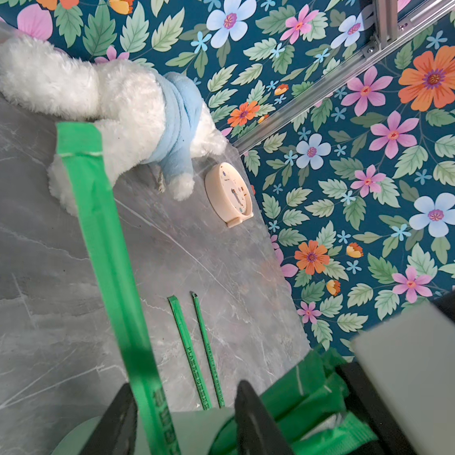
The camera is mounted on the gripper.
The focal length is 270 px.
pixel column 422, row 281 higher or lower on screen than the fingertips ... higher
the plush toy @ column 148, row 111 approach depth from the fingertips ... 0.281 m
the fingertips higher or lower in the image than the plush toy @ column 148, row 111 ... lower
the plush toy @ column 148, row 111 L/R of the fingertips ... left
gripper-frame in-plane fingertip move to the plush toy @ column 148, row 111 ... 0.049 m left, then 0.074 m up
